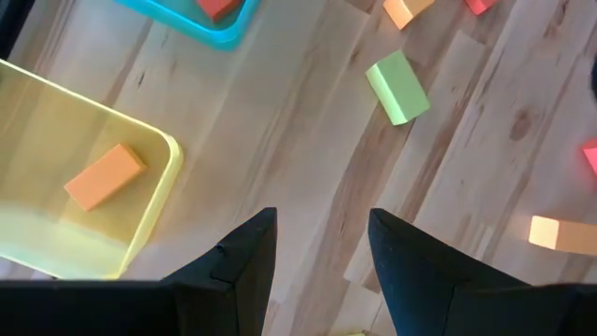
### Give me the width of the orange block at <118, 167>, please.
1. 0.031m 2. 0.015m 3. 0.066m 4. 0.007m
1. 0.031m

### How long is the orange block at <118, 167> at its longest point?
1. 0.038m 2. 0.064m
2. 0.064m

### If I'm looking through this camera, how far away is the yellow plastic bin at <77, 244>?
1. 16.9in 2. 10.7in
2. 10.7in

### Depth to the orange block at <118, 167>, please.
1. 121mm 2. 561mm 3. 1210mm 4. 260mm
4. 260mm

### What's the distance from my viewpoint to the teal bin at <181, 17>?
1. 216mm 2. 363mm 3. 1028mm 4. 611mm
1. 216mm

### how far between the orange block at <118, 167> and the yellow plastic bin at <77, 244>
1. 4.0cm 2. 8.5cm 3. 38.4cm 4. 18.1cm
2. 8.5cm

